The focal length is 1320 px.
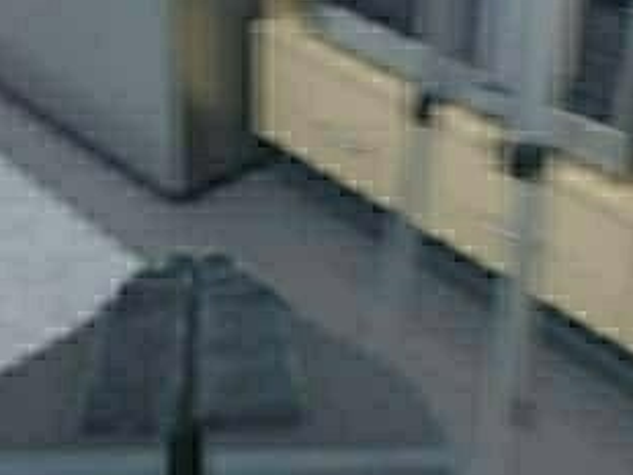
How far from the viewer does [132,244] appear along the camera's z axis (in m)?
2.07

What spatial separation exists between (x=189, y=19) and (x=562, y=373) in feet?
2.48

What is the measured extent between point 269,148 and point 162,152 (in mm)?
213

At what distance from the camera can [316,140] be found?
6.831 feet

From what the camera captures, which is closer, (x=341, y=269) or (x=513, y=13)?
(x=513, y=13)

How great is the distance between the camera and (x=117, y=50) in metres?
2.07

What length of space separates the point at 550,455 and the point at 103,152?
92.4cm

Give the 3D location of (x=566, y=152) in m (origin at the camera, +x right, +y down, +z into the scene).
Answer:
(0.345, -0.118, 1.842)

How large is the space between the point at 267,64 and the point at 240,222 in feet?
0.84

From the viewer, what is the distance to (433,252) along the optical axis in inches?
81.14

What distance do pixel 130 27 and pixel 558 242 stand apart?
72.5cm

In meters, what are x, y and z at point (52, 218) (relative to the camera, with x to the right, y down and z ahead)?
(-0.427, -0.031, 2.117)

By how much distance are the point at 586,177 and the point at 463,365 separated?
1.049ft

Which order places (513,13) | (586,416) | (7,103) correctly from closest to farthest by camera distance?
(513,13) < (586,416) < (7,103)

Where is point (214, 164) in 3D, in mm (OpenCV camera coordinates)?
(-168, -119, 2155)

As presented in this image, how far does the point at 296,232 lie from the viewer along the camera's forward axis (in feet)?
6.93

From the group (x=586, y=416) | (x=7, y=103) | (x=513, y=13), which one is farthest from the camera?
(x=7, y=103)

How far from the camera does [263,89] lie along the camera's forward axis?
2.12 metres

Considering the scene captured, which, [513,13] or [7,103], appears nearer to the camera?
[513,13]

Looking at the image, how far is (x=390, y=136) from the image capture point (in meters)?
1.98

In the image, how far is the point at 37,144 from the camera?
228.6cm

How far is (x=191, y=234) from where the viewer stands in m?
2.10

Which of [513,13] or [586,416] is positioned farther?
[586,416]
